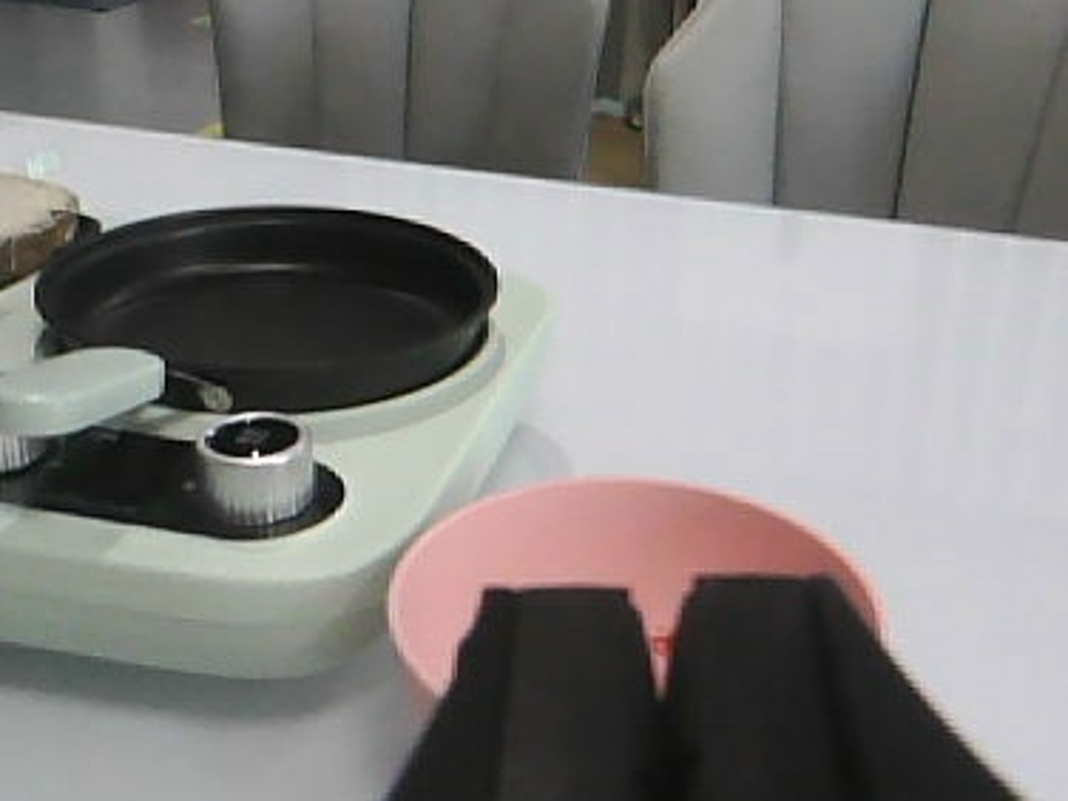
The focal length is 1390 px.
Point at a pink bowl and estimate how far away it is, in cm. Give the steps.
Location: (646, 538)
Edges: (391, 595), (847, 560)
Span in the image = √((847 − 391)² + (595 − 560)²) = 457 px
Real span ≈ 12.8 cm
Distance from the camera = focal length × real span ÷ span in the image = 1390 × 12.8 ÷ 457 = 38.9 cm
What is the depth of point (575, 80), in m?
1.70
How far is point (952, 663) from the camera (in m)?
0.45
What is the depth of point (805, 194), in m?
1.34
